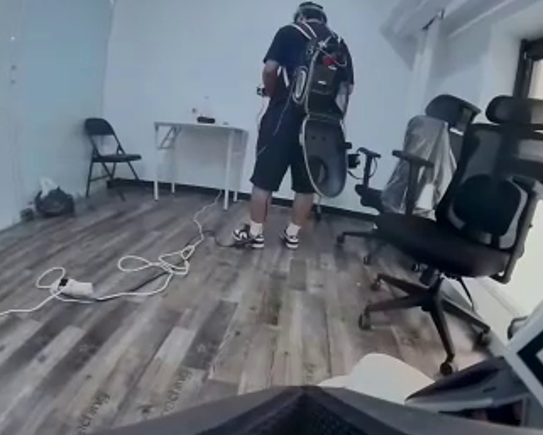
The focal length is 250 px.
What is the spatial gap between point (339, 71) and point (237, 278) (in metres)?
1.27

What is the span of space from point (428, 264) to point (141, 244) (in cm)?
158.3

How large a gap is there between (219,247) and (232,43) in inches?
83.08

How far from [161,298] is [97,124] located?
7.662 feet

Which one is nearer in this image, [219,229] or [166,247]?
[166,247]

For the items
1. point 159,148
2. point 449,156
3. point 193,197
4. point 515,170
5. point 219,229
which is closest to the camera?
point 515,170

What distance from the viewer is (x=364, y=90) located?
238.4 centimetres

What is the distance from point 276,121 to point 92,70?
2.26m

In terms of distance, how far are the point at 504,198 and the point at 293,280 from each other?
1.12 meters

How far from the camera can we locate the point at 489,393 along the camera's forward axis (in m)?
0.12

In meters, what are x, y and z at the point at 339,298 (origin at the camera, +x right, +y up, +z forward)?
(0.341, -0.409, 1.212)

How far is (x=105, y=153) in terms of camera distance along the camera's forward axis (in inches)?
106.49

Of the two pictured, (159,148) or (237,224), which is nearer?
(237,224)

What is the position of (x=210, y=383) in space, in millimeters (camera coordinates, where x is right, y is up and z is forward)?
(-199, -502, 677)

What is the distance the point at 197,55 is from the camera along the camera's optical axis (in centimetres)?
246.6

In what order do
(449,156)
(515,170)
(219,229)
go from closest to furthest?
(515,170) < (449,156) < (219,229)

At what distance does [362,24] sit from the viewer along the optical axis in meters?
2.20

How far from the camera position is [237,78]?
250.5 centimetres

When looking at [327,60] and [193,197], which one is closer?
[327,60]

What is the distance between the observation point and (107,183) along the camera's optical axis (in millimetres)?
2806

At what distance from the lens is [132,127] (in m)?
2.71

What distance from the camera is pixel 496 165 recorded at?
3.115 ft

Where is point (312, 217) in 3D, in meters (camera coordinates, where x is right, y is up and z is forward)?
(0.414, 0.005, 2.597)
